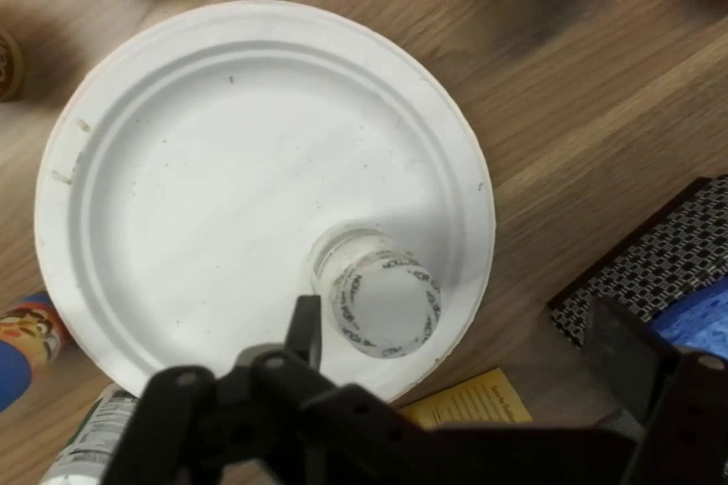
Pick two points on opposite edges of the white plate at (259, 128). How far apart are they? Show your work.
Actual size ≈ 20.9 cm
Edges: (37, 193), (492, 204)
Size in pixels = √((492 − 37)² + (204 − 193)²) = 455 px
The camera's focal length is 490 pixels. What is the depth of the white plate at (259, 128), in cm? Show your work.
Depth = focal length × actual size / size in pixels = 490 × 20.9 / 455 = 22.5 cm
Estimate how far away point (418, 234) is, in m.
0.261
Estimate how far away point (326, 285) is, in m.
0.202
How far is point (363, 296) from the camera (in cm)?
18.3
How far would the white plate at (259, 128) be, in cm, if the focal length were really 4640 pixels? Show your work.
Depth = focal length × actual size / size in pixels = 4640 × 20.9 / 455 = 213.1 cm
